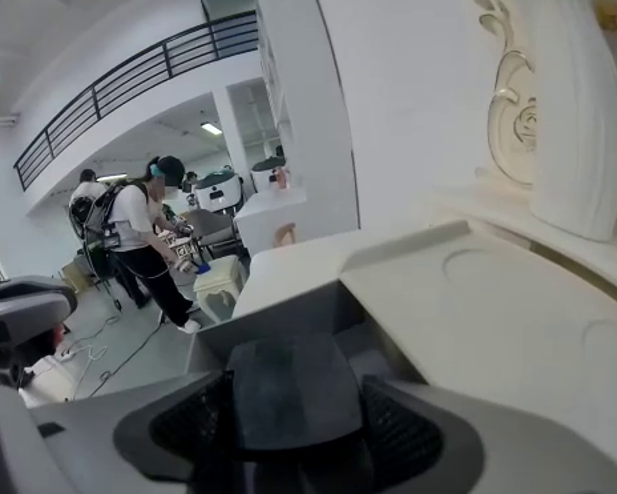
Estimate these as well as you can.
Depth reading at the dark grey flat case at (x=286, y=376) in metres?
0.08 meters
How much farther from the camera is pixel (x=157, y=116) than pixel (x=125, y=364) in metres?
1.34 meters
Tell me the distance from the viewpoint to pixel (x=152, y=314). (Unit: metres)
1.62 meters
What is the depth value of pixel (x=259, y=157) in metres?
3.27 meters
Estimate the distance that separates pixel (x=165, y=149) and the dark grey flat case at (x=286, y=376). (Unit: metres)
4.68 meters
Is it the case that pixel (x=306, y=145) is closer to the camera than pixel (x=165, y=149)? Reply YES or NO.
YES
